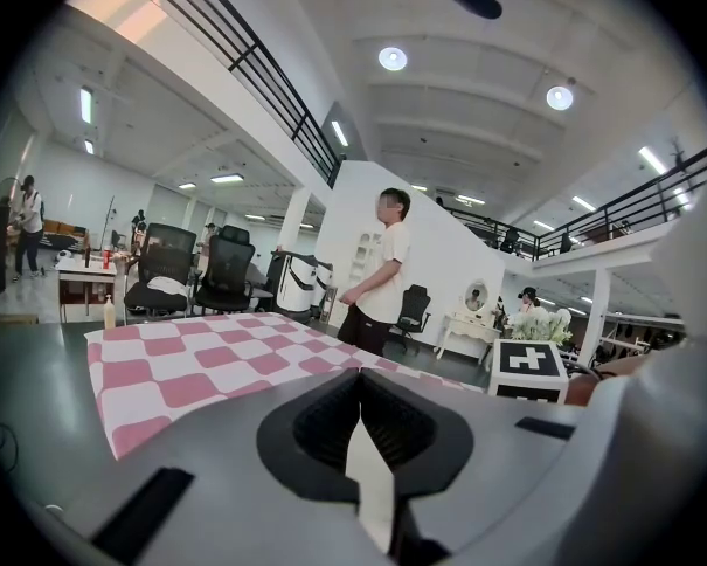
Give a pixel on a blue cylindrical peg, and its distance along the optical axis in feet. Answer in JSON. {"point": null, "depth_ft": null}
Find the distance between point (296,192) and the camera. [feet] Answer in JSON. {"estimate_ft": 10.5}
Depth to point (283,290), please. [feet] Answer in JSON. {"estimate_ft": 8.5}
